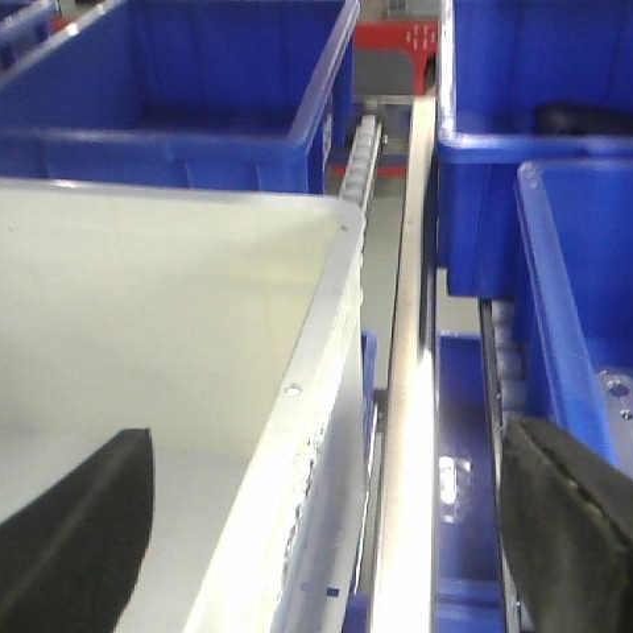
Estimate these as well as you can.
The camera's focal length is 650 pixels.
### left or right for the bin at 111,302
Left

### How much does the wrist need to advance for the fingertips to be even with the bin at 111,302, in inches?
11.7 in

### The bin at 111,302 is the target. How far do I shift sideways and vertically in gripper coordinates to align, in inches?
5.6 in left, 3.5 in down

